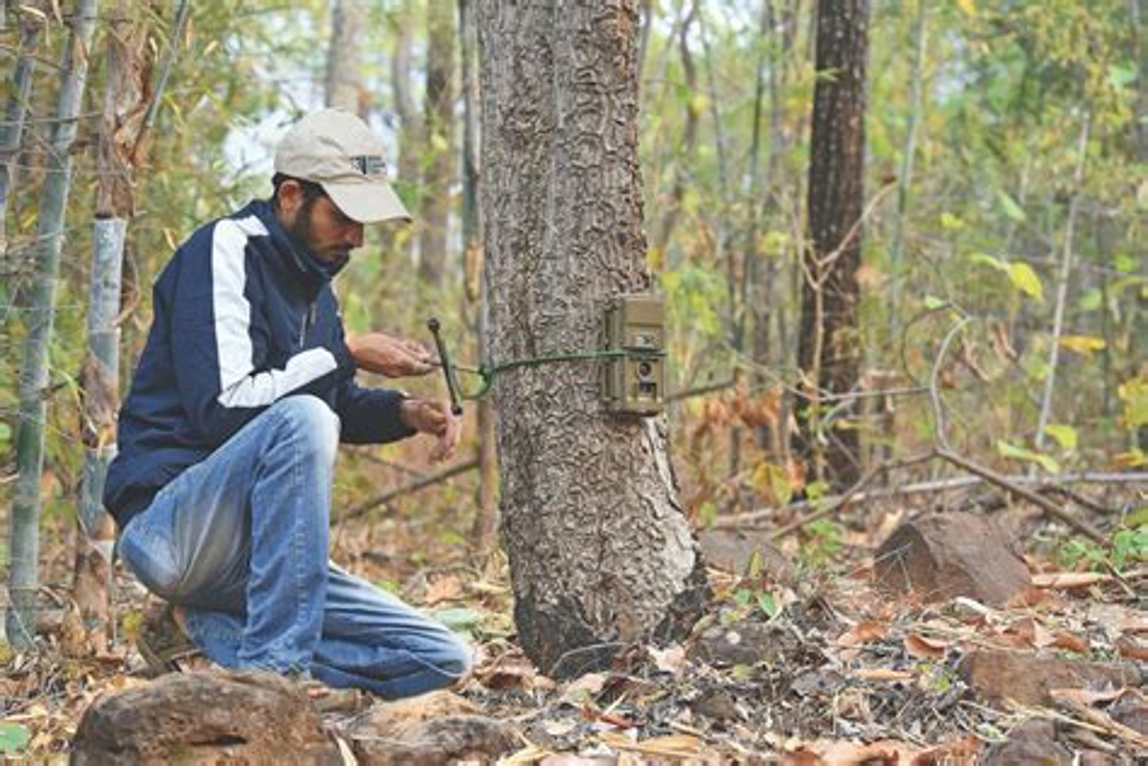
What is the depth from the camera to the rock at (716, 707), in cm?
379.9
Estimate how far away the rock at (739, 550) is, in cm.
513.5
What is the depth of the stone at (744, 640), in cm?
405.1
